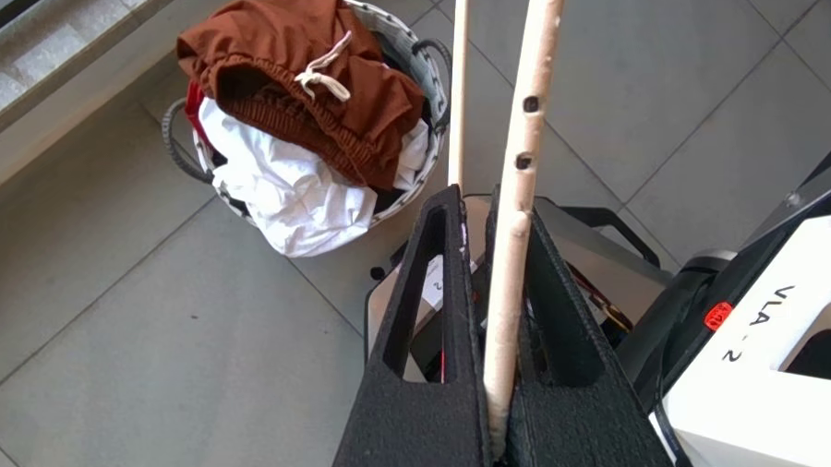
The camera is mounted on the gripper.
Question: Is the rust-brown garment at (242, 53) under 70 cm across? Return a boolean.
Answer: True

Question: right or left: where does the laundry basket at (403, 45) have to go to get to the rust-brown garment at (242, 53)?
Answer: left

